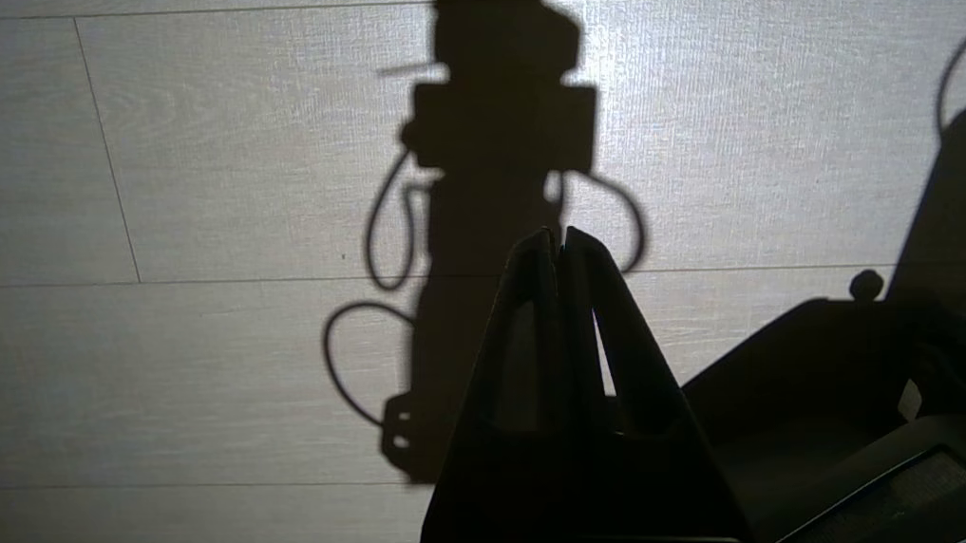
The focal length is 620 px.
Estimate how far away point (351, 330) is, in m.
0.499
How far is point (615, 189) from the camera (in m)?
0.457
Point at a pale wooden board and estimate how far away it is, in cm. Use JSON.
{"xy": [5, 196], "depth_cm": 46.9}
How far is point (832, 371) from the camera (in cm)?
50.4
